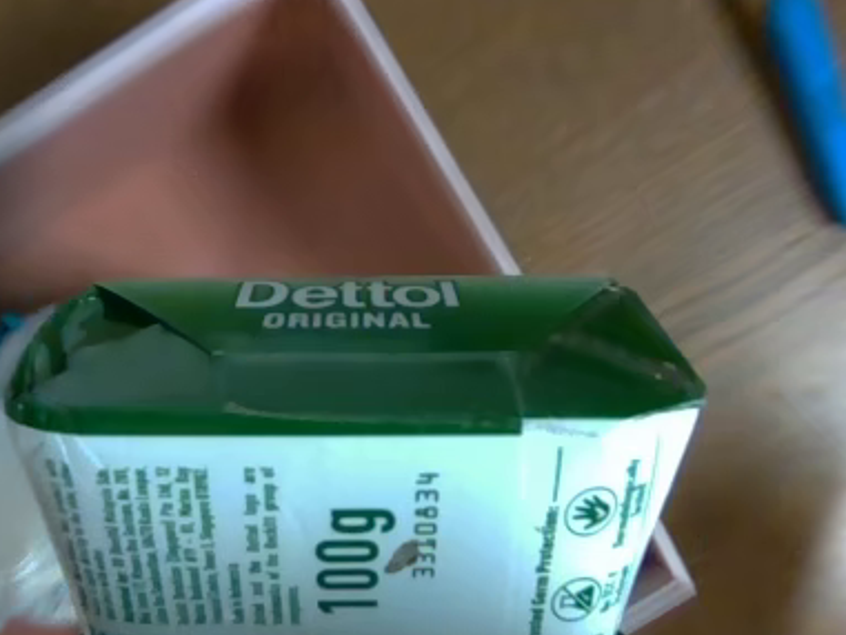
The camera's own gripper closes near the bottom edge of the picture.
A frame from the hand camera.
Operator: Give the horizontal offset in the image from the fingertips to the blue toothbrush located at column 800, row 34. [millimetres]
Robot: 151 millimetres to the right
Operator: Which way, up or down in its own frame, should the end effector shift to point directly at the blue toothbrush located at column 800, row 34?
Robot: up
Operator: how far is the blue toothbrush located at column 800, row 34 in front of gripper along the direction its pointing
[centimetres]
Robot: 19.6 centimetres
